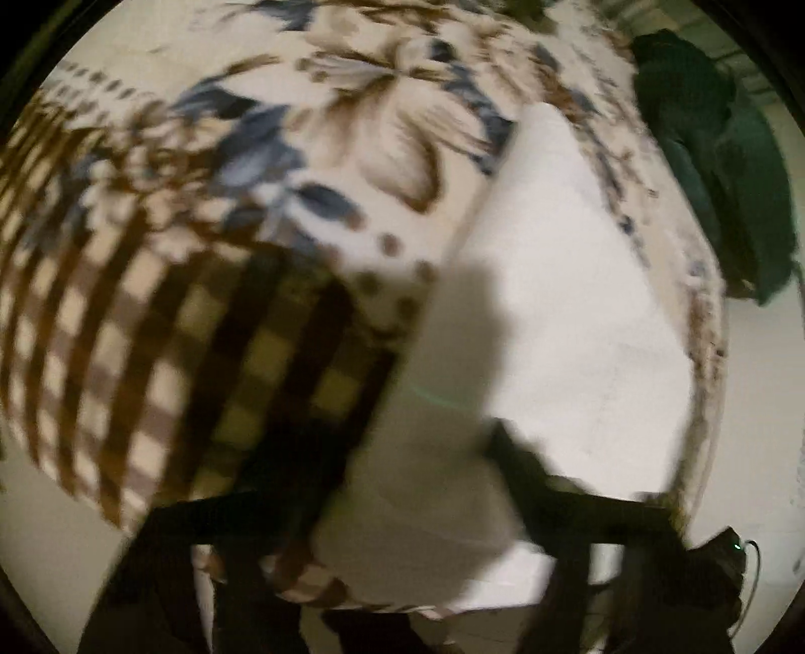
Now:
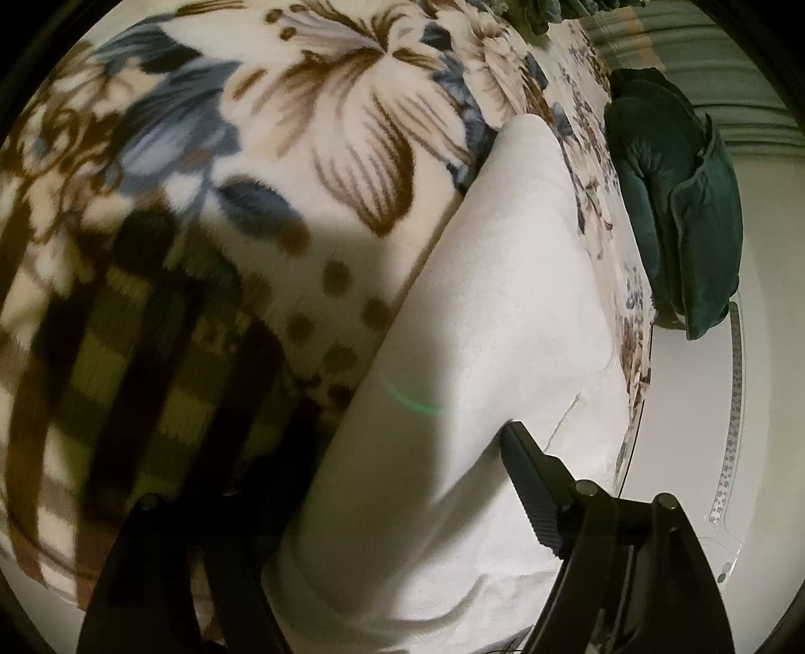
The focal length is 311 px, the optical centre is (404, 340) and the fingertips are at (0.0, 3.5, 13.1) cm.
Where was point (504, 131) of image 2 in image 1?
[519, 120]
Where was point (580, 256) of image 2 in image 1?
[601, 216]
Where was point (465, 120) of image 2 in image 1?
[481, 117]
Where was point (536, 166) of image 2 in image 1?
[548, 145]
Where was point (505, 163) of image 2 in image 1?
[522, 147]
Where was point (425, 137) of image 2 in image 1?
[448, 138]
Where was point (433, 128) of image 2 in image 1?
[453, 129]
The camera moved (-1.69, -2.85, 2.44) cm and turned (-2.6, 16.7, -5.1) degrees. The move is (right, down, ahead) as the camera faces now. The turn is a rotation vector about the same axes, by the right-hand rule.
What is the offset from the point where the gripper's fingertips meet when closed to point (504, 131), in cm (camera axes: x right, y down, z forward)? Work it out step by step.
Match in image 1: (519, 120)
Lens distortion: too large to triangulate
Estimated depth ≈ 13.5 cm
Right of the camera ≈ 5.5 cm
Down from the camera ≈ -11.4 cm
From the fingertips = (right, down, depth) − fingertips = (5.5, -11.4, 13.5) − (0.0, 3.5, 13.1) = (5.5, -14.9, 0.4) cm
Between the fingers? no
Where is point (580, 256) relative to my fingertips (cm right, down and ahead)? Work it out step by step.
Match in image 1: (601, 216)
Lens distortion: too large to triangulate
Estimated depth ≈ 14.3 cm
Right of the camera ≈ 9.4 cm
Down from the camera ≈ -4.5 cm
From the fingertips = (right, down, depth) − fingertips = (9.4, -4.5, 14.3) − (0.0, 3.5, 13.1) = (9.4, -8.0, 1.2) cm
Between the fingers? no
